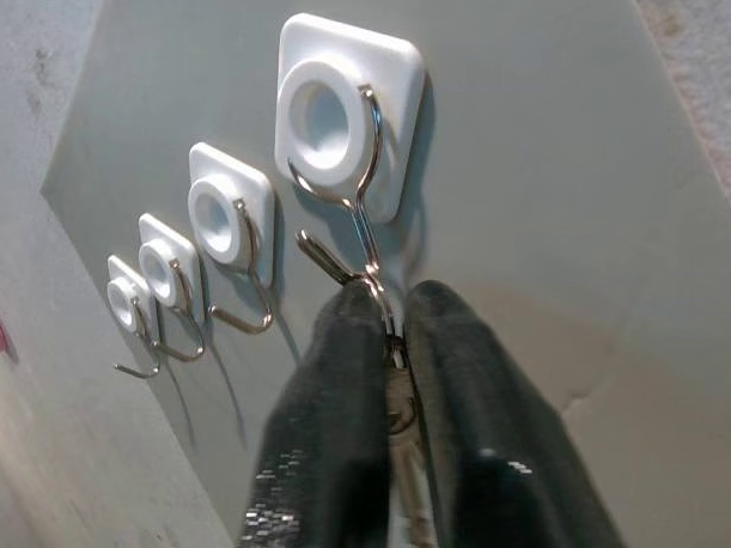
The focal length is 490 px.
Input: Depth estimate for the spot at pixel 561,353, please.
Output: Somewhere near 10.2 cm.
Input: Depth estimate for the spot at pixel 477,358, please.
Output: Somewhere near 7.7 cm.
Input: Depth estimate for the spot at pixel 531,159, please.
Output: Somewhere near 9.2 cm.
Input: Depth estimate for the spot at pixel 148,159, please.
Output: Somewhere near 19.4 cm.
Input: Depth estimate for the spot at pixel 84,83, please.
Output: Somewhere near 21.2 cm.
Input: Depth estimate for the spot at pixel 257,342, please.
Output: Somewhere near 18.5 cm.
